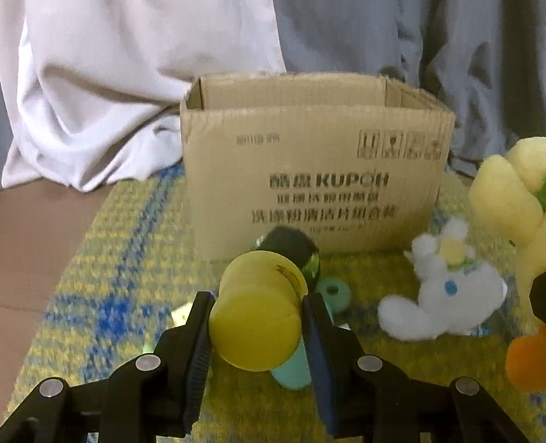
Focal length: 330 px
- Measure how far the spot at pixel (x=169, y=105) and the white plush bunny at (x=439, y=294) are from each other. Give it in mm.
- My estimate is 461mm.
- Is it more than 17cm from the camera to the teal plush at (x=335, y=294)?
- yes
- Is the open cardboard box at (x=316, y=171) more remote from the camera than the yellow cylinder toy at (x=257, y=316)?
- yes
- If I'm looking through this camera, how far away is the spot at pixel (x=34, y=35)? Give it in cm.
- It's roughly 28.8cm from the lens.
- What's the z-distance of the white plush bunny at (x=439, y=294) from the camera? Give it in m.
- Depth: 0.226m.
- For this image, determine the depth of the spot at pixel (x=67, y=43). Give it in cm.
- It's 31.3cm away.
